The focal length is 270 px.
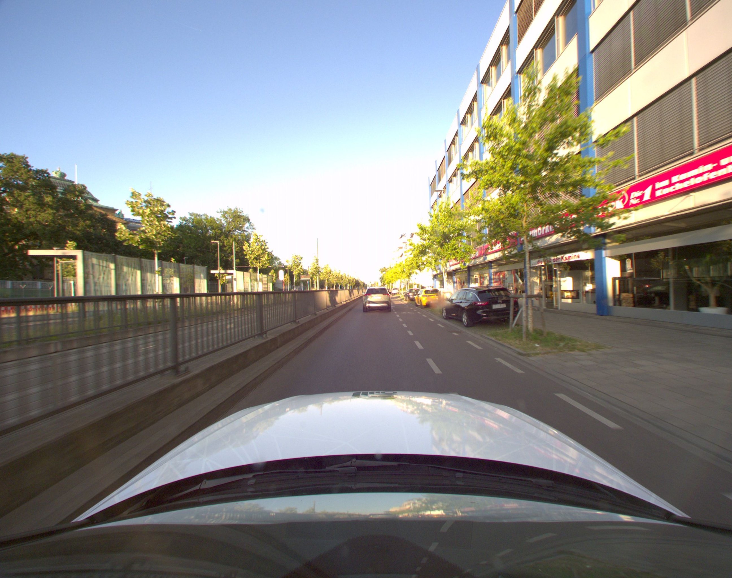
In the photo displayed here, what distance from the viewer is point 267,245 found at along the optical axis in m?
22.0

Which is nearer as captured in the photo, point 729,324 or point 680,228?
point 729,324

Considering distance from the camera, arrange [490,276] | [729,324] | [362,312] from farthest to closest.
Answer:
[490,276] > [362,312] > [729,324]

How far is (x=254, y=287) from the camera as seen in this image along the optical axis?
23877mm

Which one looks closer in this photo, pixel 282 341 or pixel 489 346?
pixel 282 341

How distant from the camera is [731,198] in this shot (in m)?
5.63

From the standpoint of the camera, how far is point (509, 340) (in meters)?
7.16

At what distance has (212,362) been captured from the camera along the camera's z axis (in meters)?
3.95

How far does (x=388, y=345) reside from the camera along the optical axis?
7331 millimetres

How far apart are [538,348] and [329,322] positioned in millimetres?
7358

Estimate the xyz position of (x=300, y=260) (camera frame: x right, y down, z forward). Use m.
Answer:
(-8.09, -2.99, 31.45)

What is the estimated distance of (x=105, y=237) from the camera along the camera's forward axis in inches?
1751

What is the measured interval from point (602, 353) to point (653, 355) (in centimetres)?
74

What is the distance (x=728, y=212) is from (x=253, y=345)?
12.4 metres

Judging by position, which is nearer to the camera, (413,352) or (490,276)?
(413,352)

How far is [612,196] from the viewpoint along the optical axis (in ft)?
20.4

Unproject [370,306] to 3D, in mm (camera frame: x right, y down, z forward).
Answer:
(-71, 1138, 16809)

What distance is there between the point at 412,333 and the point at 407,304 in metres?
16.2

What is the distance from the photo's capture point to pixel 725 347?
5.21 meters

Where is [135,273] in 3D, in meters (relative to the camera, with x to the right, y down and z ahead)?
(-10.52, -0.61, 12.23)

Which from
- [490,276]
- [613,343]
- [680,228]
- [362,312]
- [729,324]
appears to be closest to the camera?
[613,343]

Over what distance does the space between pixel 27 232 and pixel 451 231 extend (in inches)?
2145

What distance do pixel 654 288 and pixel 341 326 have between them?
17.9 meters
